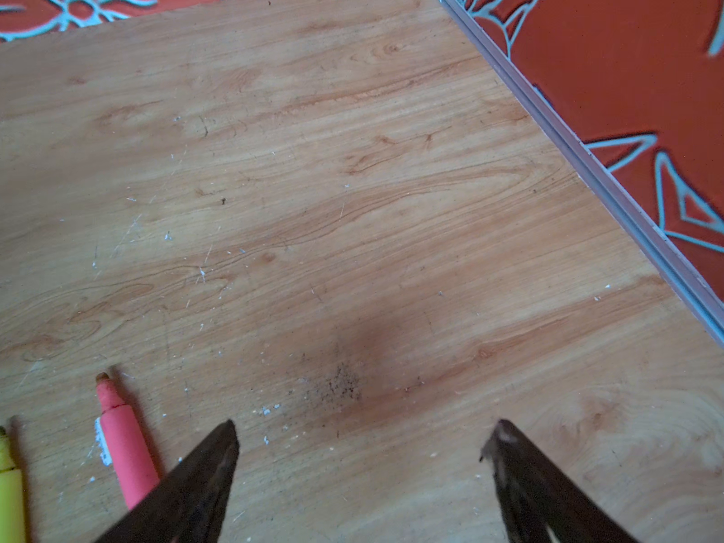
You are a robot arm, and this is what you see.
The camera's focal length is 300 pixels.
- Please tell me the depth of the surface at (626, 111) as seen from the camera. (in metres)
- Around 0.280 m.
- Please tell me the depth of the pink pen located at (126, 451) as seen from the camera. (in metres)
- Around 0.165 m.
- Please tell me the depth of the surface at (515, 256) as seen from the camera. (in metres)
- Around 0.224 m.
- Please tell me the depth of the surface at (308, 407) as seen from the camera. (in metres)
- Around 0.184 m.
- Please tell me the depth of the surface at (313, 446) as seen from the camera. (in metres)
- Around 0.177 m.
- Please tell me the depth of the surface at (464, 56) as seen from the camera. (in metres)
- Around 0.315 m.
